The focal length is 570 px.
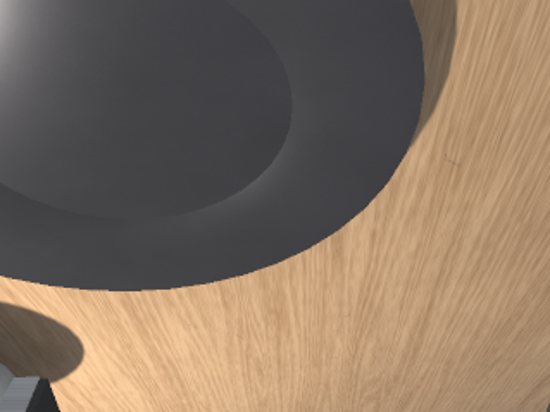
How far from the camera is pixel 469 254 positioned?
338 millimetres

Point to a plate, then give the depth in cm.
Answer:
(123, 68), 20.0 cm

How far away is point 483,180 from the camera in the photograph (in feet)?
0.92

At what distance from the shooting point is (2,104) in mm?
208

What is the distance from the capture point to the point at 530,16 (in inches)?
8.00

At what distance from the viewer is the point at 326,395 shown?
514 mm

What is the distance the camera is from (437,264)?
34.3cm

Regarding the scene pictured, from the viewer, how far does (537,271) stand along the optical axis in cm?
36.5
